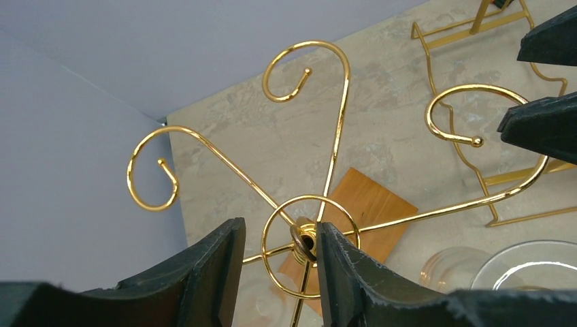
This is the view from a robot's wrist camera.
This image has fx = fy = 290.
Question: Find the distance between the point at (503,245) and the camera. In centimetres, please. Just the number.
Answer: 40.6

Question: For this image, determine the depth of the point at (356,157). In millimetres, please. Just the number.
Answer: 489

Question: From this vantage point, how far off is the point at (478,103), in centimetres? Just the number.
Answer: 46.1

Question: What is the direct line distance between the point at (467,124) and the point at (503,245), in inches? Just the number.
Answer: 7.3

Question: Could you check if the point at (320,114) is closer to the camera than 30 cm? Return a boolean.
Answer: False

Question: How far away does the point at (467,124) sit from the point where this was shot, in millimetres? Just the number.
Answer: 457

